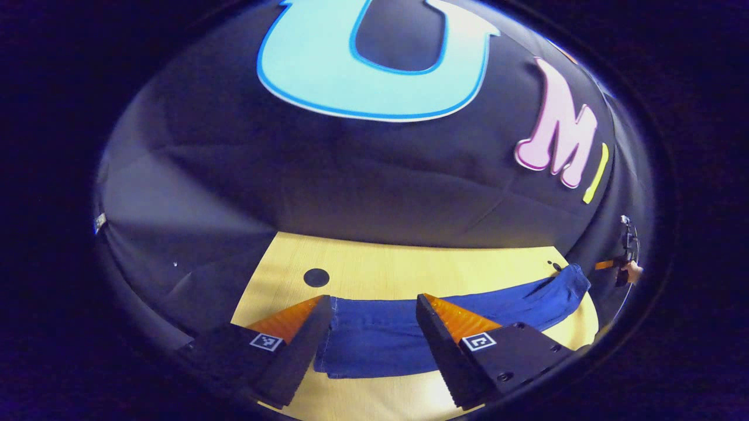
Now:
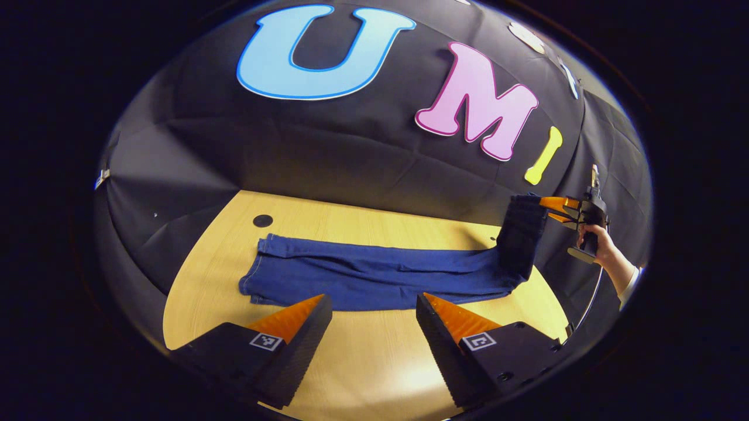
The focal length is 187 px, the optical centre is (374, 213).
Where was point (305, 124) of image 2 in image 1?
[376, 157]
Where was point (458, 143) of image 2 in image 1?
[544, 176]
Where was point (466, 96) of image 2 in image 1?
[557, 123]
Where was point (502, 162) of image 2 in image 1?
[572, 189]
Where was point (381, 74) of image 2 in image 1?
[481, 90]
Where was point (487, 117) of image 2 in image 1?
[569, 145]
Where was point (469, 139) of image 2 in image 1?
[554, 171]
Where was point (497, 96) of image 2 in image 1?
[576, 120]
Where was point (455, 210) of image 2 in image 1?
[522, 240]
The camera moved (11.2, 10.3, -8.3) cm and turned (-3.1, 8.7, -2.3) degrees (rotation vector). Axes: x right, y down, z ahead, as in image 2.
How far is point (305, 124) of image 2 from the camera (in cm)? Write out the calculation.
Match in image 1: (376, 157)
Lens distortion: too large to triangulate
Depth by eye ≈ 32.5 cm
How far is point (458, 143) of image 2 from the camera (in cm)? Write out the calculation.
Match in image 1: (544, 176)
Lens distortion: too large to triangulate
Depth by eye ≈ 39.1 cm
